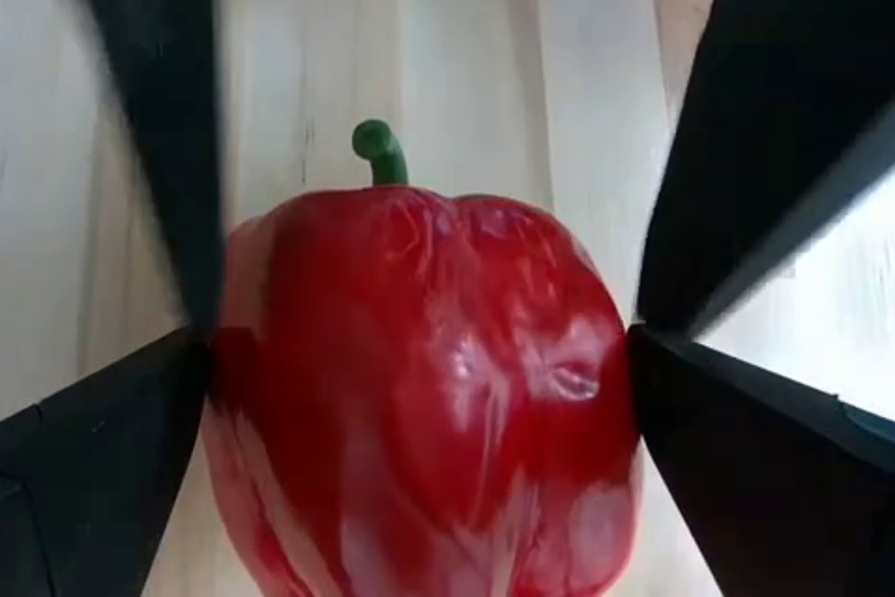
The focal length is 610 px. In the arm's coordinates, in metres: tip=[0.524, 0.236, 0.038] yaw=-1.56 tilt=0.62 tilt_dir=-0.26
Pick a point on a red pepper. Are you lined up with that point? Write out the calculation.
Red pepper: pixel (425, 390)
Spot straight below the gripper: (436, 364)
Error right in the picture ~ -0.010 m
Error up in the picture ~ -0.006 m
Picture right, in the arm's axes = (cos(yaw), sin(yaw)) = (cos(-1.56), sin(-1.56)) = (0.011, -1.000)
Picture up, in the arm's axes = (-sin(yaw), cos(yaw)) = (1.000, 0.011)
Move = error right * picture right + error up * picture up = -0.010 * (0.011, -1.000) + (-0.006) * (1.000, 0.011) = (-0.006, 0.010) m
New position = tip + move = (0.524, 0.236) + (-0.006, 0.010) = (0.518, 0.246) m
Length of the move = sqrt((-0.006)**2 + 0.010**2) = 0.012 m
Lined up (within 0.02 m)? 0.012 < 0.02, so yes
